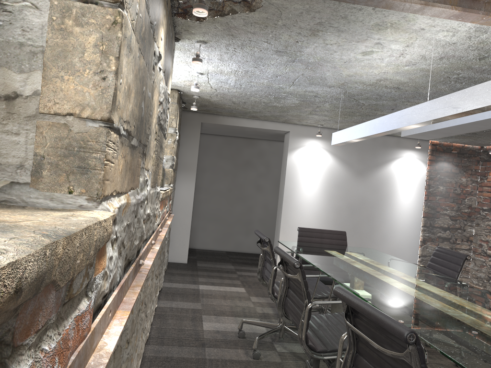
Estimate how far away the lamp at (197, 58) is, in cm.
298.9
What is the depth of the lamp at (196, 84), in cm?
385.3
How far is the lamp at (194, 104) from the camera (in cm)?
488.7
